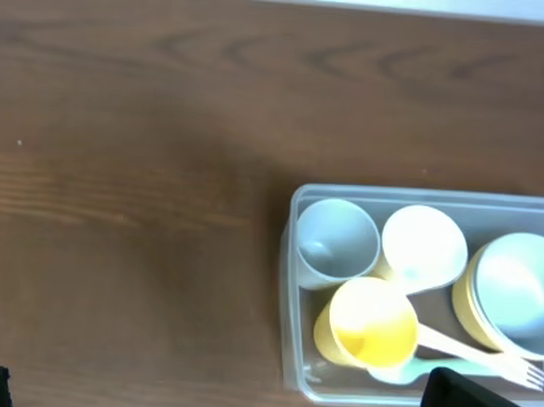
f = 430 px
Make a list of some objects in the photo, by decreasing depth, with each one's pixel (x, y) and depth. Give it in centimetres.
white cup: [338, 241]; 43.1 cm
yellow bowl: [467, 311]; 41.1 cm
yellow cup: [368, 321]; 38.8 cm
white cup: [424, 249]; 38.2 cm

